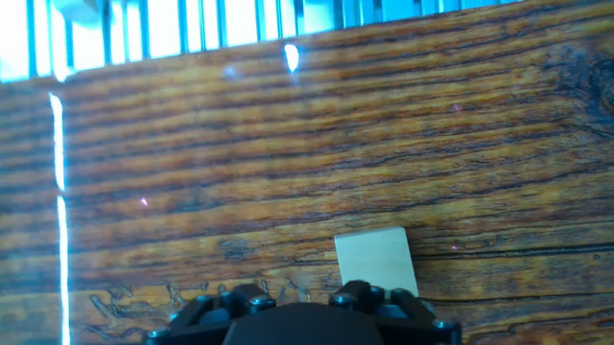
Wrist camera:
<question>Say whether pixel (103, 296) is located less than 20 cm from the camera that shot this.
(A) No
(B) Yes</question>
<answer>A</answer>
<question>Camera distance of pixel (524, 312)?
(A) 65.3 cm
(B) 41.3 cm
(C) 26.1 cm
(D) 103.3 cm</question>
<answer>B</answer>
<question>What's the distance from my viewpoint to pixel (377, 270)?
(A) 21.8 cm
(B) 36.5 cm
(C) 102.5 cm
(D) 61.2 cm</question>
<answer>B</answer>
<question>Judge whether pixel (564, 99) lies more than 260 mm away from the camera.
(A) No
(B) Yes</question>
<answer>B</answer>
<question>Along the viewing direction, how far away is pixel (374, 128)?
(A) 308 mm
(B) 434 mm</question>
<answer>B</answer>
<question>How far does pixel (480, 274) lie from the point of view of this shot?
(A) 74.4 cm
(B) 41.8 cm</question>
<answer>B</answer>
